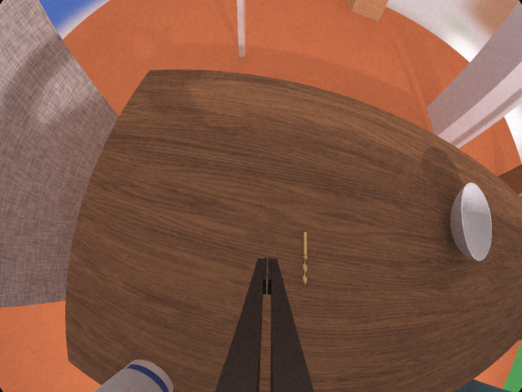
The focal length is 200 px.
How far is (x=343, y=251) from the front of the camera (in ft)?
0.671

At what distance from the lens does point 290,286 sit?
0.193 metres

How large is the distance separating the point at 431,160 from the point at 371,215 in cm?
17.4

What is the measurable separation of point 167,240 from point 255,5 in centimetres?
254.8

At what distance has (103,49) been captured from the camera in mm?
1309

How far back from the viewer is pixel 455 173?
0.812 ft

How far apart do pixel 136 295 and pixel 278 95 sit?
1.034ft

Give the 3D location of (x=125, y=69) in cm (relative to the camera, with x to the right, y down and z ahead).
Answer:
(-113.4, -105.9, 117.5)

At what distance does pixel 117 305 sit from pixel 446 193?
50.2cm

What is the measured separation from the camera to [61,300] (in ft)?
0.934

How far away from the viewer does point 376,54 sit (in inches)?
53.70

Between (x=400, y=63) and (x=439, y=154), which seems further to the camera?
(x=400, y=63)

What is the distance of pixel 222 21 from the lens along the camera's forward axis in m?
1.388

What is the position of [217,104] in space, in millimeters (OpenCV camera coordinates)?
(-60, -125, 251)

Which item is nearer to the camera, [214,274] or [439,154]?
[214,274]

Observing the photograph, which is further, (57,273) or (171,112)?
(57,273)

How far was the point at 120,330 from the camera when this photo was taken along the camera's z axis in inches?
6.41
